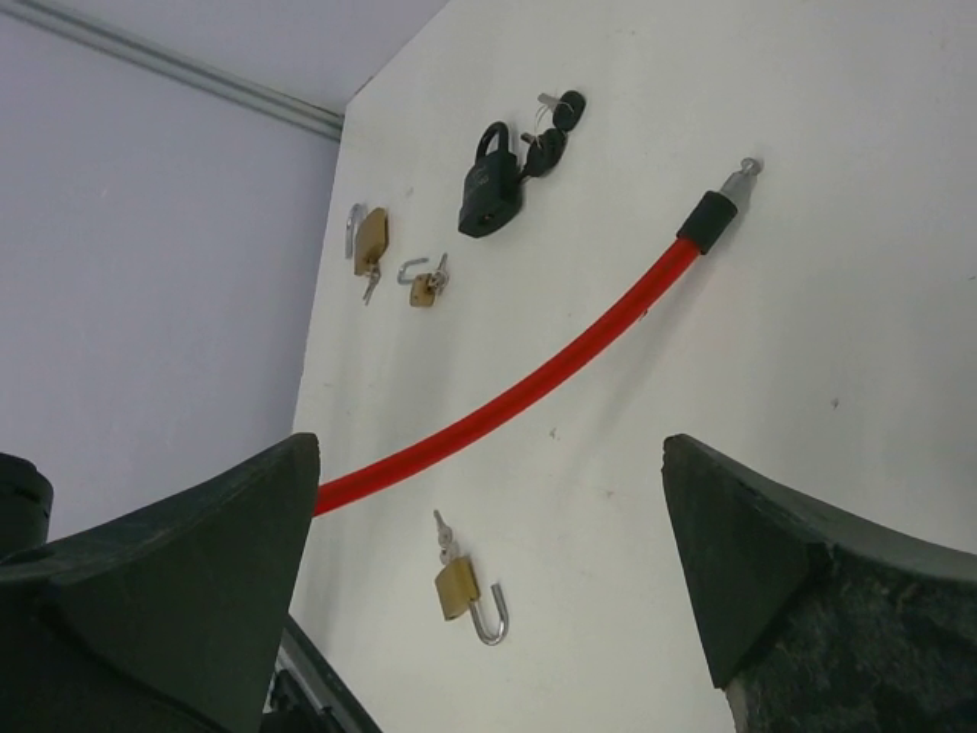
**Question:** I'd like the real length of the black padlock, please. (Unit: mm)
**Answer:** Around 89 mm, longest side.

